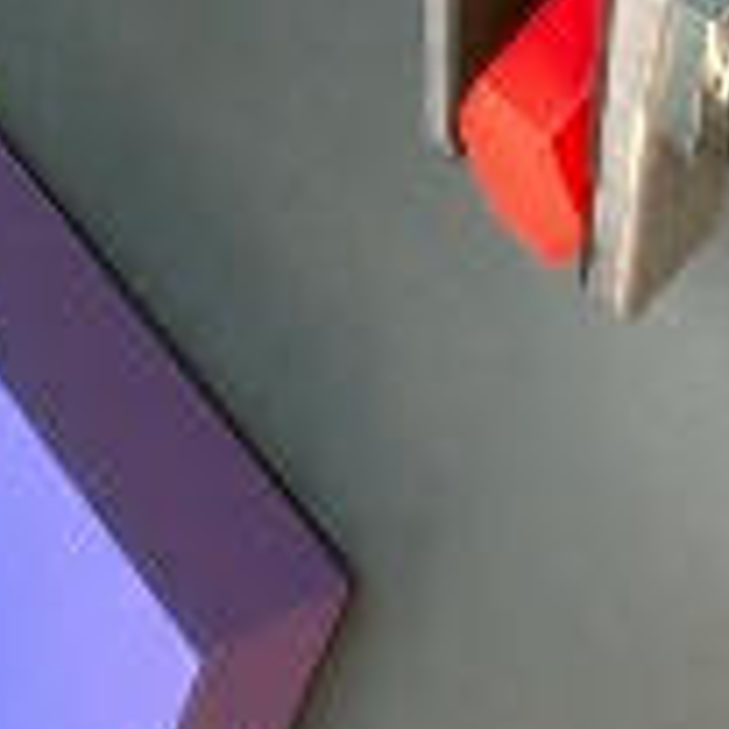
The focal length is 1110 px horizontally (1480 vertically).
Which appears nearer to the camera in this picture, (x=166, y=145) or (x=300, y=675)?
(x=300, y=675)

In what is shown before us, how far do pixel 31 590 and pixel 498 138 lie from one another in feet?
0.48

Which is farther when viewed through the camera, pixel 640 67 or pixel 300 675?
pixel 300 675

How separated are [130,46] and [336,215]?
72 millimetres

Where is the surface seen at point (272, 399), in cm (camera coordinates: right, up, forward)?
(-2.2, -0.7, 27.4)

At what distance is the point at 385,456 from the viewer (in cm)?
25.5

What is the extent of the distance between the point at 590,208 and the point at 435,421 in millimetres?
110

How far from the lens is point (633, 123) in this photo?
126mm

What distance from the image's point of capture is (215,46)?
0.28 meters

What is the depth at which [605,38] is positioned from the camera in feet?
0.41

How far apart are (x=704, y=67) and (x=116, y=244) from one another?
211mm

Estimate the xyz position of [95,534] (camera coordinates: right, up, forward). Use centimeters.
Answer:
(-5.4, -2.6, 23.4)

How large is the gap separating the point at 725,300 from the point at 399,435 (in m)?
0.08

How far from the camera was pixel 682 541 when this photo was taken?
21.5 centimetres

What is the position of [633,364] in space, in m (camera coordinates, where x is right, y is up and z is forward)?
(0.054, 0.000, 0.218)

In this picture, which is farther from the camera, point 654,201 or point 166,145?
point 166,145

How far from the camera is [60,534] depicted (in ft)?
0.79

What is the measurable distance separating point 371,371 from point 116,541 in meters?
0.06

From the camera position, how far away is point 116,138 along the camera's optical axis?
0.975 ft

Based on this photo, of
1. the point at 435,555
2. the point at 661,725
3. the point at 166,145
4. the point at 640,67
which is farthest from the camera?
the point at 166,145

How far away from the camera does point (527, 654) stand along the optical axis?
23.8cm

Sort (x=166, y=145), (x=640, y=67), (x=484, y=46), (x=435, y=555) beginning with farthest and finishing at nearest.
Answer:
(x=166, y=145)
(x=435, y=555)
(x=484, y=46)
(x=640, y=67)

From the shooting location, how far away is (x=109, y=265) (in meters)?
0.30
